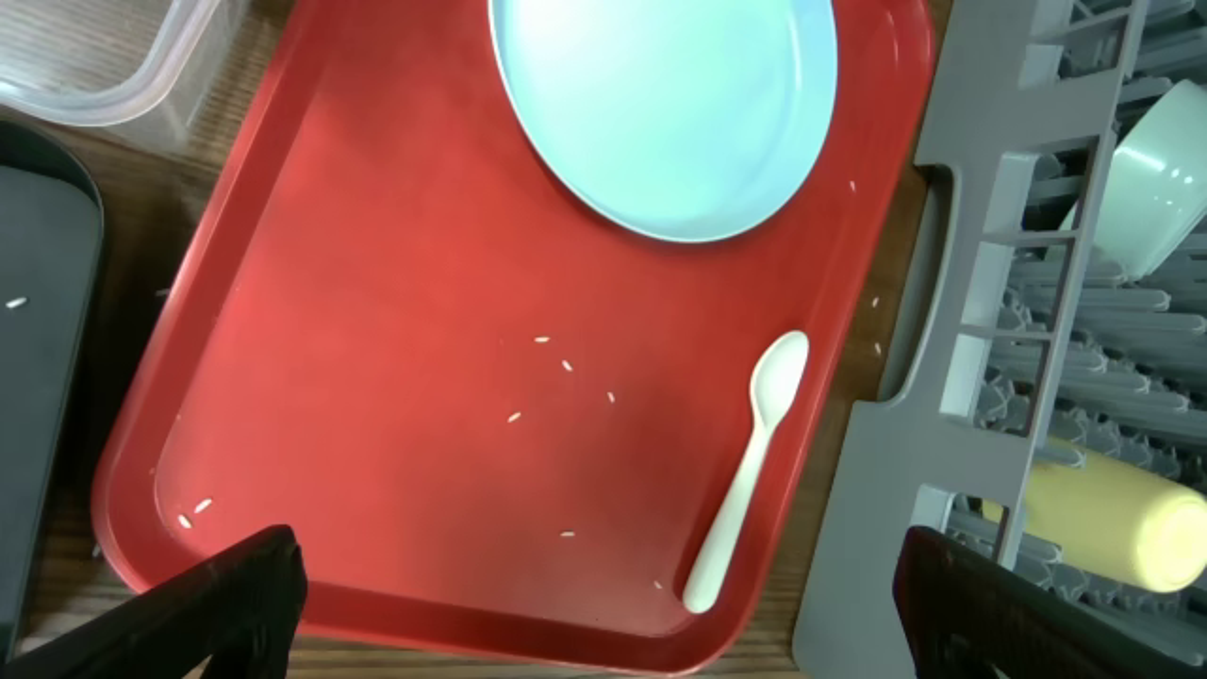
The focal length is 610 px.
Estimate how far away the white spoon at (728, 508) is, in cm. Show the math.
Real size: about 15.7 cm
Edge pixels: (692, 609), (793, 331)
Size in pixels = sqrt((793 - 692)^2 + (609 - 331)^2) = 296 px
Depth = focal length * real size / size in pixels = 610 * 15.7 / 296 = 32.4 cm
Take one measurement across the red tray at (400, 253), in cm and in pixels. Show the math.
Real size: about 29.9 cm
Edge pixels: (215, 189), (823, 393)
Size in pixels = sqrt((823 - 215)^2 + (393 - 189)^2) = 641 px
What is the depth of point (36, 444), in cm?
20.1
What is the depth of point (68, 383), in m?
0.20
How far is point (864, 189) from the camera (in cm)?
35.6
